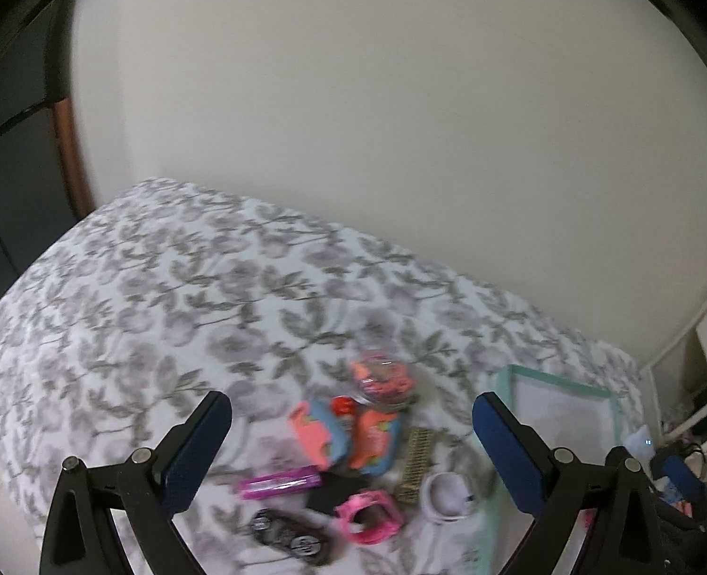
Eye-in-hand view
camera-to-bed at (172, 290) distance: 35 centimetres.
camera-to-point at (339, 155) distance: 45 centimetres.
camera-to-point at (135, 129) distance: 55 centimetres.
camera-to-purple tube at (278, 482) distance: 20 centimetres.
